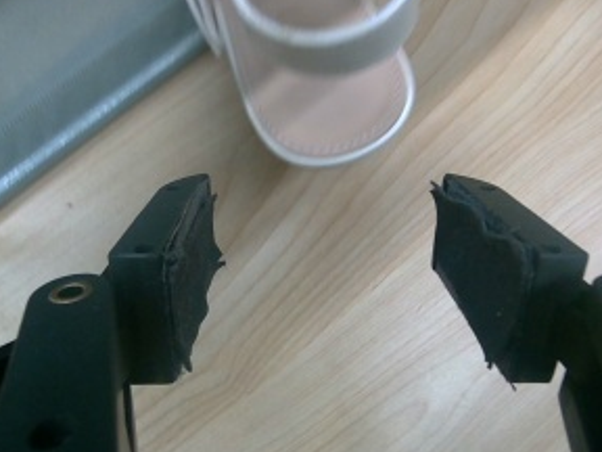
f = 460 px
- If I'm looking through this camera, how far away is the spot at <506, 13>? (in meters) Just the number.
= 0.212
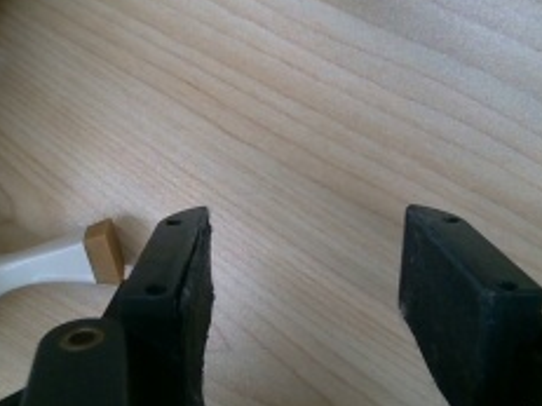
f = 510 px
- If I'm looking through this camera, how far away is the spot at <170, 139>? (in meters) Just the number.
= 0.150
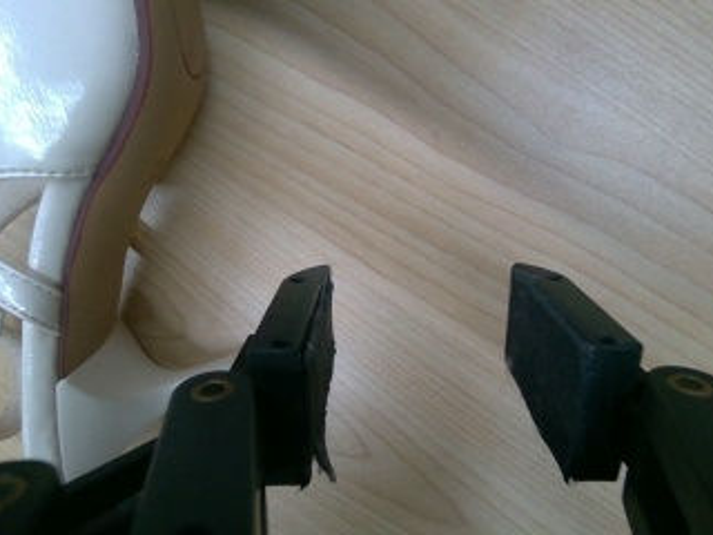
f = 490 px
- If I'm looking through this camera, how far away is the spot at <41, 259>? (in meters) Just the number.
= 0.119
